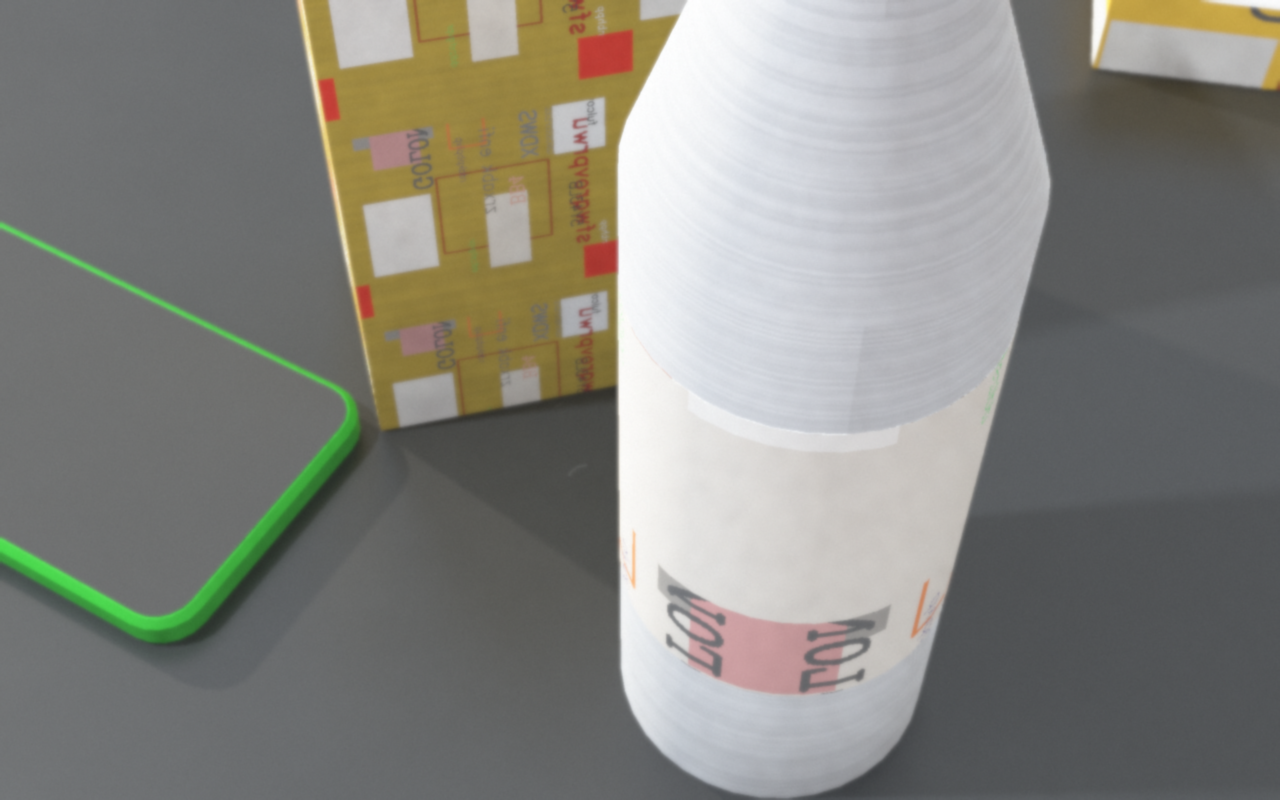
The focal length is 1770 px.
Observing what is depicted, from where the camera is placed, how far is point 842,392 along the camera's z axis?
23.8 centimetres

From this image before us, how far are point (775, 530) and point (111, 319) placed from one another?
19.7 centimetres

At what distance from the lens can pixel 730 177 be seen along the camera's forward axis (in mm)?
222

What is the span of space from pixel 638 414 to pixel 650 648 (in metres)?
0.064

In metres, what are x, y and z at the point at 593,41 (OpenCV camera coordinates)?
(-0.008, -0.065, 0.318)

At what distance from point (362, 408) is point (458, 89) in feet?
0.325

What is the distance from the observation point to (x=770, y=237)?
22.3 centimetres

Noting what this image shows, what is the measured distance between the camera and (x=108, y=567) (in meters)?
0.358

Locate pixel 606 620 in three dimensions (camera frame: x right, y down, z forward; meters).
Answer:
(-0.007, 0.045, 0.360)

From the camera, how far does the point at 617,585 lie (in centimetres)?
36.5

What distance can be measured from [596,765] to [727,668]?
51 millimetres

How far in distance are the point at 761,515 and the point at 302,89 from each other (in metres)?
0.242

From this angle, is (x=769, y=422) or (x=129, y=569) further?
(x=129, y=569)

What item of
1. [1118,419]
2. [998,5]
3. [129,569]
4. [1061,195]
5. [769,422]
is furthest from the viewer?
[1061,195]

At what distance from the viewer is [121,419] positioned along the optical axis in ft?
1.250

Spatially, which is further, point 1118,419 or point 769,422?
point 1118,419

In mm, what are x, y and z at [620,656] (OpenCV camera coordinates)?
(-4, 52, 355)

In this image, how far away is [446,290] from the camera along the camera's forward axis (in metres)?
0.359

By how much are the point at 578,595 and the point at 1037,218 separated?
0.515 feet

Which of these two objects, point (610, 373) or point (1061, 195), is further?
point (1061, 195)

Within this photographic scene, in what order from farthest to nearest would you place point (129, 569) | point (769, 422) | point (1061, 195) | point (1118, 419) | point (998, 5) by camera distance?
point (1061, 195) > point (1118, 419) > point (129, 569) > point (769, 422) > point (998, 5)

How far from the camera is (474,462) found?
38.5 centimetres

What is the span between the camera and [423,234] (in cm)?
34.5
